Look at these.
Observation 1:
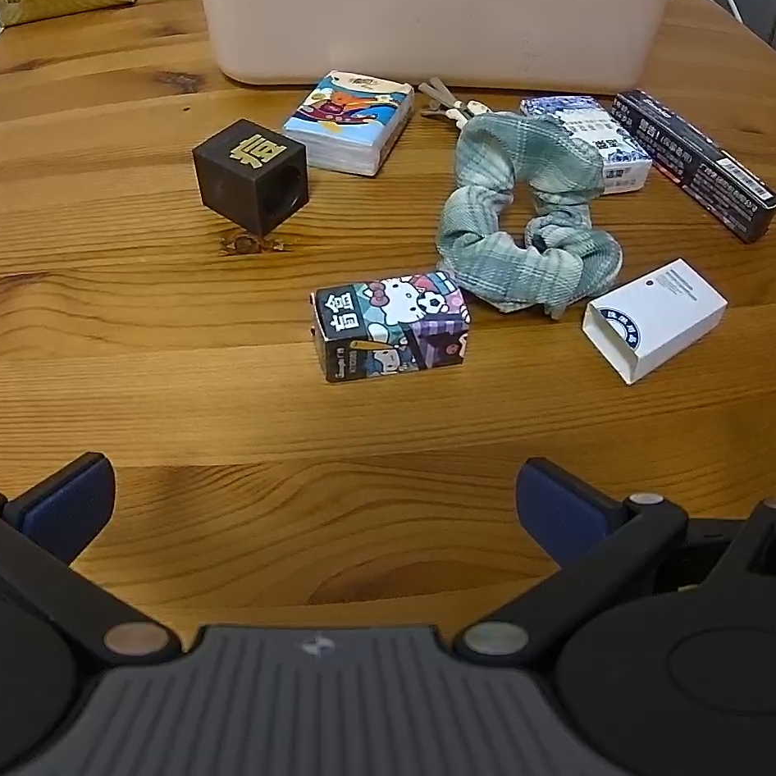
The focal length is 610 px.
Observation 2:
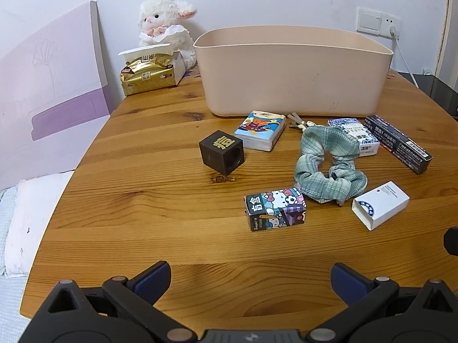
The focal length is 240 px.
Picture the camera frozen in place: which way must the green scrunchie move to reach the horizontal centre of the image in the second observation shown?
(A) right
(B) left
B
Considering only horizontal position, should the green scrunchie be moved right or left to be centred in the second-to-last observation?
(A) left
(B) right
A
